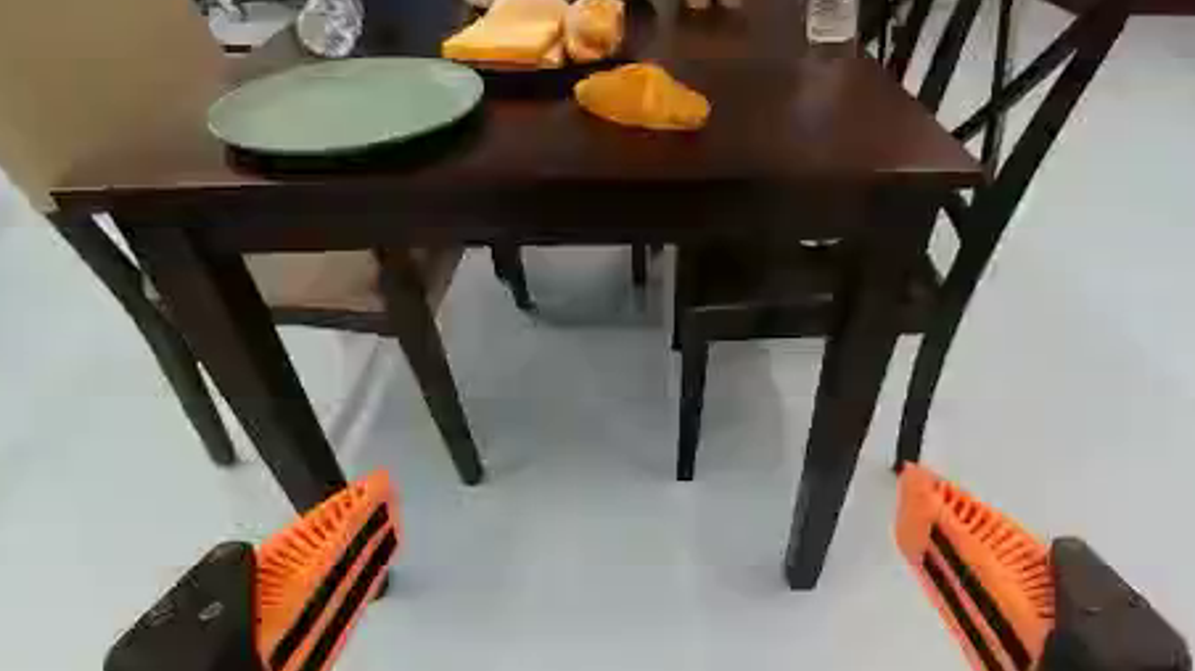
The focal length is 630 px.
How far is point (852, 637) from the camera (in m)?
0.921
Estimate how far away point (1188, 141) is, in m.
2.297
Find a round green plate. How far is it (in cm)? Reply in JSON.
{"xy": [331, 106], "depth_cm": 63.4}
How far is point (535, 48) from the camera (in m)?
0.684
